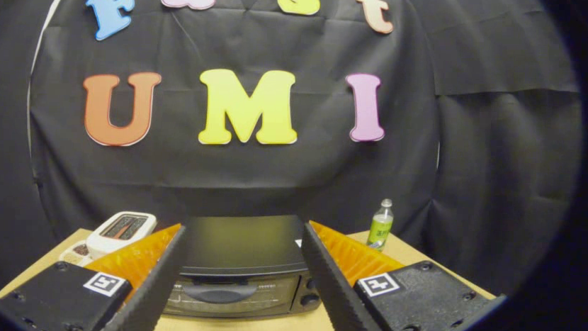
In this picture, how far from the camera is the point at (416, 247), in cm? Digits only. 98.8
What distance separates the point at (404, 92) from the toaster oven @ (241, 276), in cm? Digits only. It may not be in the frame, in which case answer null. 97.5
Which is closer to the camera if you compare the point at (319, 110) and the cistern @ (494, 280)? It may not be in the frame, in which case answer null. null
